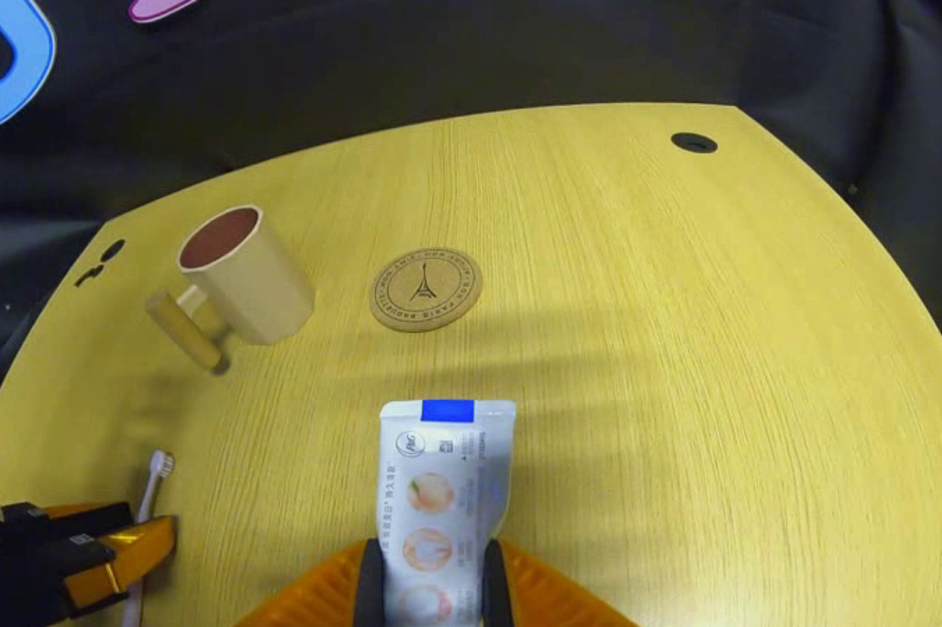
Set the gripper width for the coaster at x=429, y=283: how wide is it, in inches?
Approximately 3.4 inches

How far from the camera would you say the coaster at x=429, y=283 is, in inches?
Approximately 13.6 inches

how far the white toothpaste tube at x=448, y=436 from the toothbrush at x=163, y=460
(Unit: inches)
Approximately 11.0 inches

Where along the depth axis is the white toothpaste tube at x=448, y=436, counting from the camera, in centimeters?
Approximately 13.4 centimeters

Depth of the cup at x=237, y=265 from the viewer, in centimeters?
Approximately 28.9 centimeters

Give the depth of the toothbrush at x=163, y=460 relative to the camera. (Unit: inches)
Approximately 11.8 inches

